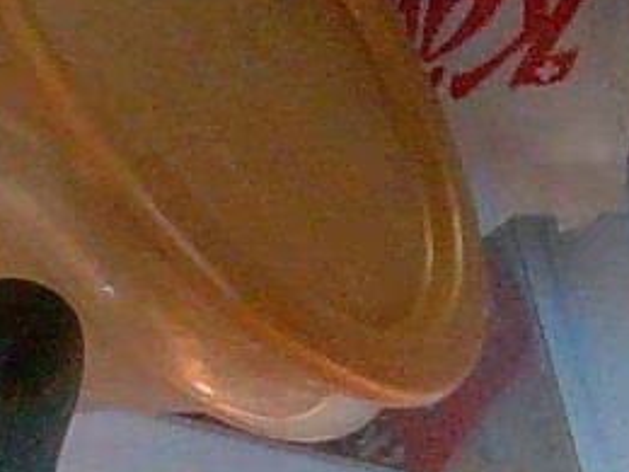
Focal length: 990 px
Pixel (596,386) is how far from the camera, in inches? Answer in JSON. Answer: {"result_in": 17}
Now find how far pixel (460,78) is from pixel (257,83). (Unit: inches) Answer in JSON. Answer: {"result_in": 5}
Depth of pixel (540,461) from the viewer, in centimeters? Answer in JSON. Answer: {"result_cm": 42}
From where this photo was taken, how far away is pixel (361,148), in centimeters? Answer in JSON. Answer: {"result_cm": 21}
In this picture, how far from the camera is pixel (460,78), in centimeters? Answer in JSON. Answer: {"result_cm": 29}
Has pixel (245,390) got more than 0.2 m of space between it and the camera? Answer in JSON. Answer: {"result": false}
